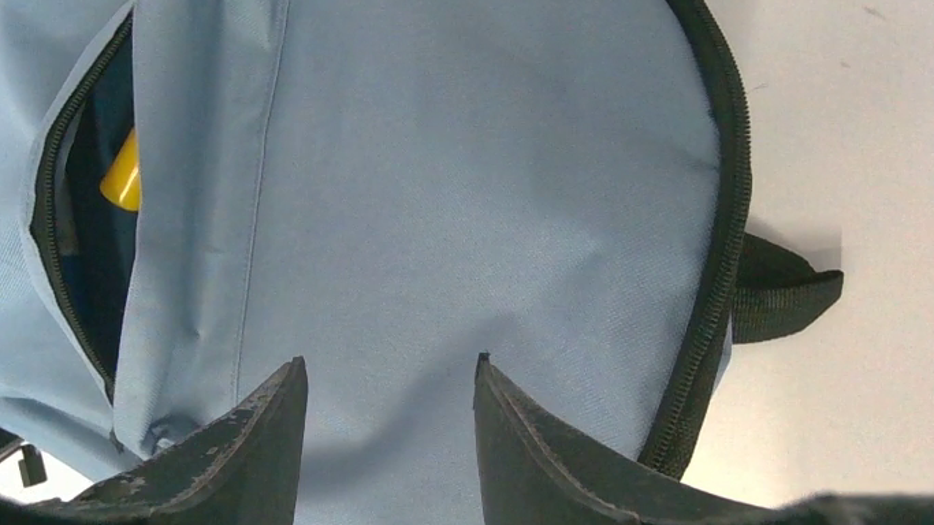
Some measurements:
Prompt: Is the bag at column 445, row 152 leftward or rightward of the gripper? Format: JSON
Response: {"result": "right"}

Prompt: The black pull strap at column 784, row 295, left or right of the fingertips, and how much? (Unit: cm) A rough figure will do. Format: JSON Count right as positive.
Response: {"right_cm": 15}

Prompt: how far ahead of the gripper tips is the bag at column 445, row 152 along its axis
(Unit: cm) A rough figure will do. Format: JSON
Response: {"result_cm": 9}

